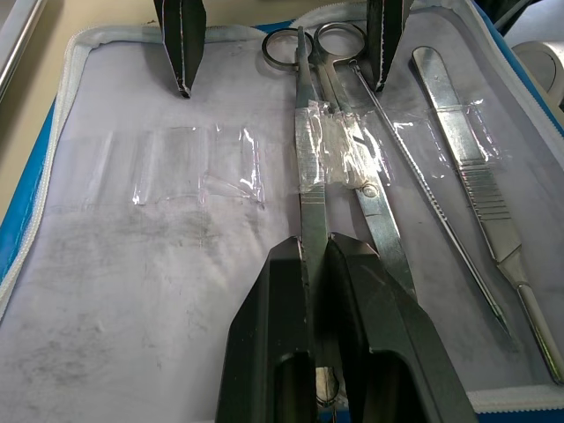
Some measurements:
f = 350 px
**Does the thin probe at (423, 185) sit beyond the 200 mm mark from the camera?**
No.

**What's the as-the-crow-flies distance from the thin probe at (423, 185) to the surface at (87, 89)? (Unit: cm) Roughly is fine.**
15 cm

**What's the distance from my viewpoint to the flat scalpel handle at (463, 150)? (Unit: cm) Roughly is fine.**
12 cm.

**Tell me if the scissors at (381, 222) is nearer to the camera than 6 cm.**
No.

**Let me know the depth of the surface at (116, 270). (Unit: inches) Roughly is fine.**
Somewhere near 4 in.

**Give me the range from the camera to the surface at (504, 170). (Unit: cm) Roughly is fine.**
12 cm, roughly.

